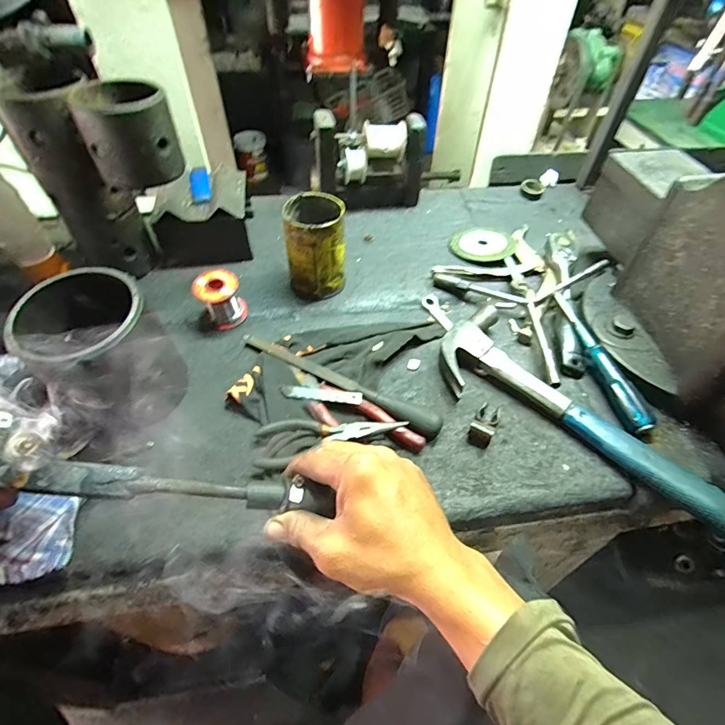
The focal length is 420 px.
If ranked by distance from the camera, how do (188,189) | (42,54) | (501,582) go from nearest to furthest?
(501,582), (42,54), (188,189)

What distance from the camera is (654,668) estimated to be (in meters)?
0.930

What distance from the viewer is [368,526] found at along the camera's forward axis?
25.9cm

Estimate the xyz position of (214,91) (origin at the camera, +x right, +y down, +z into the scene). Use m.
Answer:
(-0.327, -0.603, 0.930)

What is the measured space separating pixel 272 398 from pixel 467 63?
0.972 metres

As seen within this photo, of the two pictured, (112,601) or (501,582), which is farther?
(112,601)

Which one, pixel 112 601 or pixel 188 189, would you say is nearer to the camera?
pixel 112 601

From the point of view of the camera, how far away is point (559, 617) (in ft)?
0.824

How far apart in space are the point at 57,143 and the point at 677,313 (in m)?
0.684

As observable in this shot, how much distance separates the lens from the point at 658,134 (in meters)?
1.117

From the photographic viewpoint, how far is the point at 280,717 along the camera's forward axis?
954 millimetres

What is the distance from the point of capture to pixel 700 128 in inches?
40.41

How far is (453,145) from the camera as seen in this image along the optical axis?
1106mm

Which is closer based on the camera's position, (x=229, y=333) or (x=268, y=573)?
(x=268, y=573)

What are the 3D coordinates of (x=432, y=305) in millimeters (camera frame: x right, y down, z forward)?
(95, -78, 566)

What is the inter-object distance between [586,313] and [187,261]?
53.9 centimetres

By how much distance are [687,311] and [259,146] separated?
2509 mm

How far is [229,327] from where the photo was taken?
54.0cm

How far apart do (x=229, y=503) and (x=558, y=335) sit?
0.421 m

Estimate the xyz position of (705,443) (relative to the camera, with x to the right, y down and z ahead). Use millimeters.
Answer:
(359, 85, 432)

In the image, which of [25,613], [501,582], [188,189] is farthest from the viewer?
[188,189]

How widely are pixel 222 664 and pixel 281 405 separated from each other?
856 mm

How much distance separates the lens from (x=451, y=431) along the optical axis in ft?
1.473
